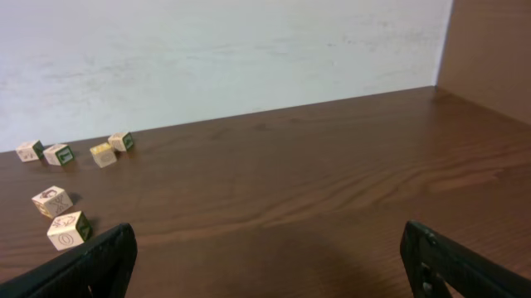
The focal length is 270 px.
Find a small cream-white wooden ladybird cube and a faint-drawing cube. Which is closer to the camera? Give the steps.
Small cream-white wooden ladybird cube: pixel (70, 230), depth ≈ 31.1 cm
Faint-drawing cube: pixel (102, 151), depth ≈ 46.8 cm
Depths: 31.1 < 46.8
Closer to the camera: small cream-white wooden ladybird cube
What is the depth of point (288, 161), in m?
0.445
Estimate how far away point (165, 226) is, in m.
0.341
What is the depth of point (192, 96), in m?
0.578
